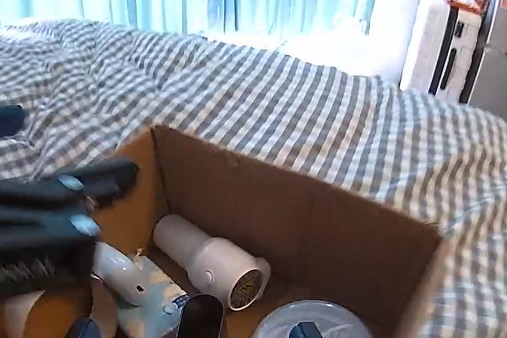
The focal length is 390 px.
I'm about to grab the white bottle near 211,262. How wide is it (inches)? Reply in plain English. Edge to edge, the white bottle near 211,262 spans 1.6 inches.
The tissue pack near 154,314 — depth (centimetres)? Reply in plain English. The tissue pack near 154,314 lies at roughly 26.8 centimetres from the camera.
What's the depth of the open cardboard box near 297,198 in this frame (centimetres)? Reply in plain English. The open cardboard box near 297,198 lies at roughly 24.1 centimetres from the camera.
